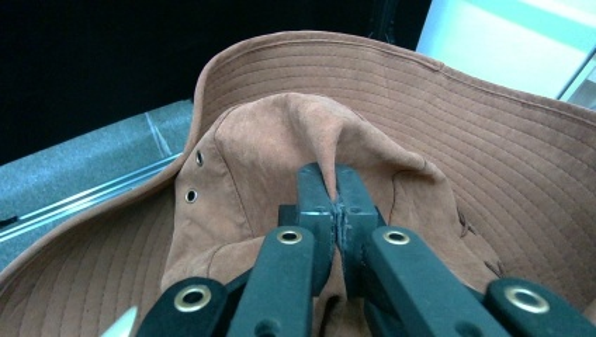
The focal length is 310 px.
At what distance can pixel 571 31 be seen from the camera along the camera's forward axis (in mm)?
1072

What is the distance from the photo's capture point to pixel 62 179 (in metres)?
1.31

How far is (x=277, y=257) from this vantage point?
0.07m

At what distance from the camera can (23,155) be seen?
4.130 ft

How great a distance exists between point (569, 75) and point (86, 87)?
183.8cm

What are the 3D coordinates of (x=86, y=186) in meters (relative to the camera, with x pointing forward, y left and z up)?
(1.296, 0.901, -0.077)

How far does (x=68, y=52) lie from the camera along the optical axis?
1.05m

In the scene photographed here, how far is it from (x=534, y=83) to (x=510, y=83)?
3.54 inches

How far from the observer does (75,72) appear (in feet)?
3.64

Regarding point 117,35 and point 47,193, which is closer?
point 117,35

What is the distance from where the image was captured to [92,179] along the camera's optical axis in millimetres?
1318

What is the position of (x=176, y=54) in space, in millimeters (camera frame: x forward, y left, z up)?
(1250, 498, 469)

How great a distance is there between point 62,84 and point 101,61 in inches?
6.64

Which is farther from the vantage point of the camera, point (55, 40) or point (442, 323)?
point (55, 40)

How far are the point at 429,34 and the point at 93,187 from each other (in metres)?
1.72

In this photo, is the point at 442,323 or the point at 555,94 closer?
the point at 442,323

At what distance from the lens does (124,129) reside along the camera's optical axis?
1.48 metres
